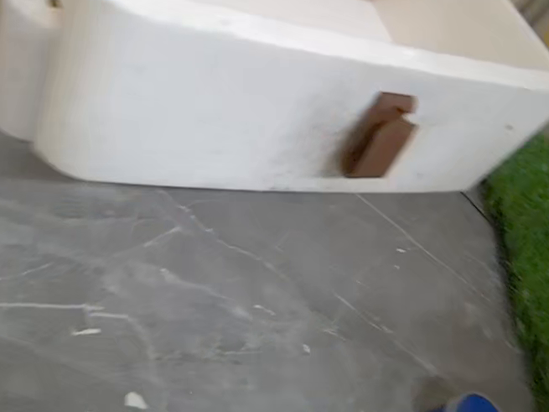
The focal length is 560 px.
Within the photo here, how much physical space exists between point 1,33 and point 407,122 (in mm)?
194

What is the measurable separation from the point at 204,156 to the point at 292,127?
3.7cm

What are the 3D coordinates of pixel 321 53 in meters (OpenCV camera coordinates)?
(0.015, -0.050, 0.207)

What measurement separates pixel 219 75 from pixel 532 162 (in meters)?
0.461

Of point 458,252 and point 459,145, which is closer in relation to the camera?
point 459,145

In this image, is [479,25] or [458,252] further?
[458,252]

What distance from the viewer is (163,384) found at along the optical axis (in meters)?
0.265

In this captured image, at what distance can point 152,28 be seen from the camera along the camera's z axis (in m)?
0.171

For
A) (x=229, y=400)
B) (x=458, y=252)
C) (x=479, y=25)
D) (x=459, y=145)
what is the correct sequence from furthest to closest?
(x=458, y=252) → (x=479, y=25) → (x=459, y=145) → (x=229, y=400)

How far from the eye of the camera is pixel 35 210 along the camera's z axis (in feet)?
0.929

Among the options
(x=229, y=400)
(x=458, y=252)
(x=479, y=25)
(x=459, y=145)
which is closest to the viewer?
(x=229, y=400)

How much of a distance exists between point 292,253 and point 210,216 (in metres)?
0.058

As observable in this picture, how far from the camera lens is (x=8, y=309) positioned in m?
0.245

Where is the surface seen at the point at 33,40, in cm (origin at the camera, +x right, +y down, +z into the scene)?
(-11.8, -7.5, 26.2)

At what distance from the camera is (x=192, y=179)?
239 mm

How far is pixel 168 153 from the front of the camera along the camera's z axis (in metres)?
0.220

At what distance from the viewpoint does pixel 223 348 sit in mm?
294

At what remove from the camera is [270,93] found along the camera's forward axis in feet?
0.697

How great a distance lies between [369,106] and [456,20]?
150 mm

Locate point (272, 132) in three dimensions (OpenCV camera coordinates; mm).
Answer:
(-2, -28, 233)

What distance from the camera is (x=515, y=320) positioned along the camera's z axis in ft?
1.444

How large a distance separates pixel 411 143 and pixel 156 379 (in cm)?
16.3

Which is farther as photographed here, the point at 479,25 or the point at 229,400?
the point at 479,25
